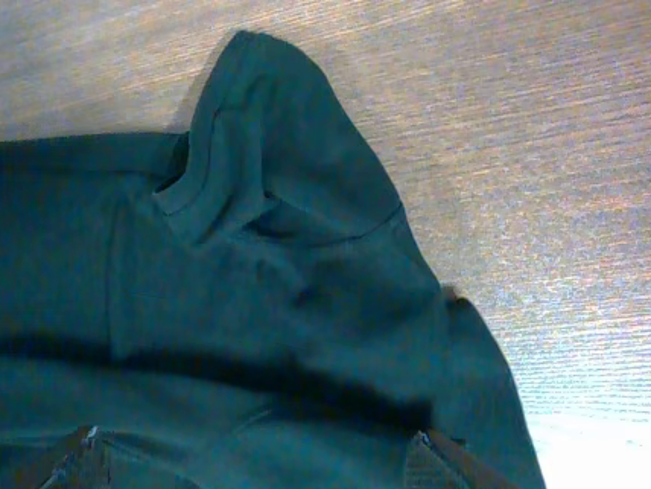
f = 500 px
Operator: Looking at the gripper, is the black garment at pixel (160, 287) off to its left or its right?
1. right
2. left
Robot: 2
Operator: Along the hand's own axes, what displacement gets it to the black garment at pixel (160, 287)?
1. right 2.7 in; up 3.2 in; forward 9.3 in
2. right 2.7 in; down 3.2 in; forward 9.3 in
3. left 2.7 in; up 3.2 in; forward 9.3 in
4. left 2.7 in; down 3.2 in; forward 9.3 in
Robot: 4
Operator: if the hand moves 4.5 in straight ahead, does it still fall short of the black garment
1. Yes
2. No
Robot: 1
